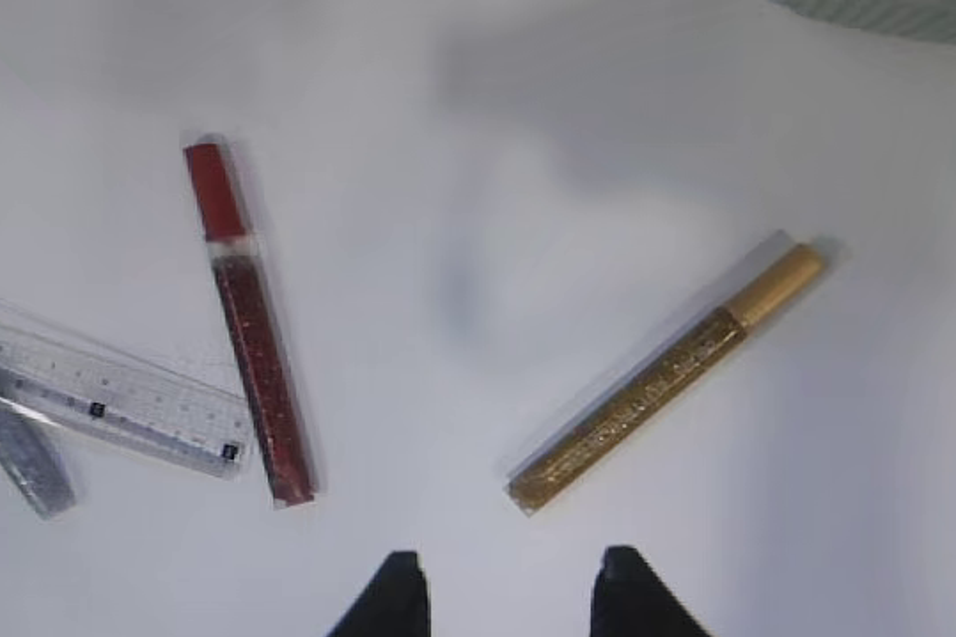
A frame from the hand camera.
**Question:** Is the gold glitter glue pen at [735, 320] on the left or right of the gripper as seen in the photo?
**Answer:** right

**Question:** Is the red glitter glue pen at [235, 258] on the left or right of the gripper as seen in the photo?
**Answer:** left

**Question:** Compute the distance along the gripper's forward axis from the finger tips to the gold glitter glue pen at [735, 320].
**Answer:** approx. 16.9 cm

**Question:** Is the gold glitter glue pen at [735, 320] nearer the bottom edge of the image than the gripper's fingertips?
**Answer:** no

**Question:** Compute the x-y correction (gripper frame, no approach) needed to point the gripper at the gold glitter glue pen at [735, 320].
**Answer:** right by 7.9 cm, then down by 2.4 cm

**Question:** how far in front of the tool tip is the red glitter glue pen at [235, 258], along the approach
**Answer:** approx. 20.5 cm

